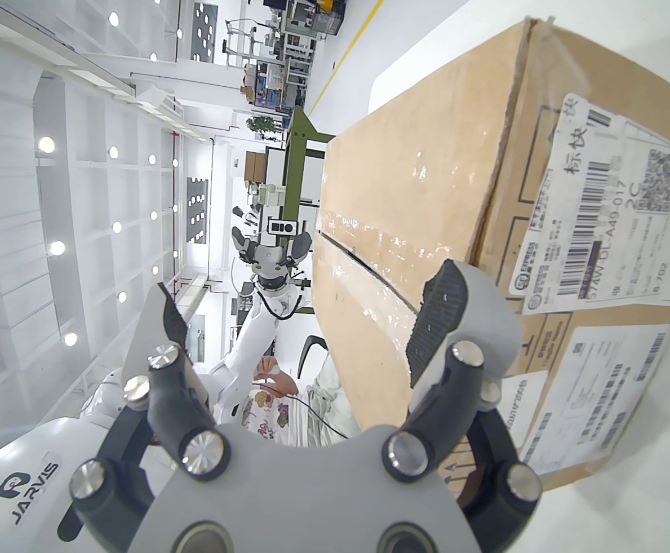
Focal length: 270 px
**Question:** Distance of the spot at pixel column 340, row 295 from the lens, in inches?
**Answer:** 10.4 in.

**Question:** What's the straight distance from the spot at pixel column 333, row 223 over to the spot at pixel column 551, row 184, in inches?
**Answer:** 8.8 in.

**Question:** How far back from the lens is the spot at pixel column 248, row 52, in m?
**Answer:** 4.531 m.

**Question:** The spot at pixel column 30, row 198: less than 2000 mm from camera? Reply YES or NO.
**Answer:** NO.

